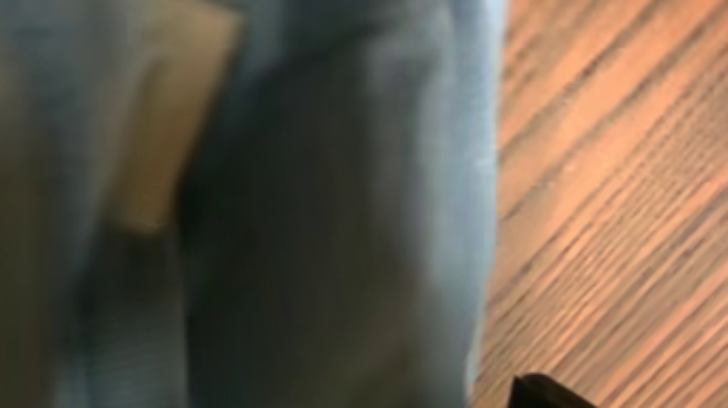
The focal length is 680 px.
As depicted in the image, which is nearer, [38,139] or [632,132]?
[38,139]

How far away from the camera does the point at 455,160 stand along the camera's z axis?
4.62 inches

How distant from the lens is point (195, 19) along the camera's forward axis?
9.7 cm

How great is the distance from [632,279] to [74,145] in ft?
0.345

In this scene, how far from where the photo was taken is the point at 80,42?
0.093 m

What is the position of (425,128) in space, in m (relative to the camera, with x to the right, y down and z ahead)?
(0.010, -0.012, 0.113)

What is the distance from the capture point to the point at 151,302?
0.112 meters

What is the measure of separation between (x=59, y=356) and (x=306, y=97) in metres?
0.060

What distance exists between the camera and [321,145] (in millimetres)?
110

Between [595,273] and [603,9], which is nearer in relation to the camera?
[603,9]

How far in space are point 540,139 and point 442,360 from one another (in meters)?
0.046

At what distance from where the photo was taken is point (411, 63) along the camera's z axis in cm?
10.7

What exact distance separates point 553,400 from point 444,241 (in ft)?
0.133

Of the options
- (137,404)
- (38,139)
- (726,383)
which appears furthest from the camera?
(726,383)

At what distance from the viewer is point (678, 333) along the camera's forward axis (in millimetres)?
148

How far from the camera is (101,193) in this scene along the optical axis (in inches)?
4.02

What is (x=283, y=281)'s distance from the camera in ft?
0.386

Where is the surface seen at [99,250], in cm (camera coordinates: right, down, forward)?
(-4.3, 0.8, 10.5)

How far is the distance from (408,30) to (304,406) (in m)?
0.071

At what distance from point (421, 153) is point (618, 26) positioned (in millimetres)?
37

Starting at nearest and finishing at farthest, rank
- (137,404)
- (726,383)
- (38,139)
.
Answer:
(38,139)
(137,404)
(726,383)

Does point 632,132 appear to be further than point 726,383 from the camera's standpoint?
No

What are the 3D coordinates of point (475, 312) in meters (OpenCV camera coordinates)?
(0.020, 0.020, 0.134)
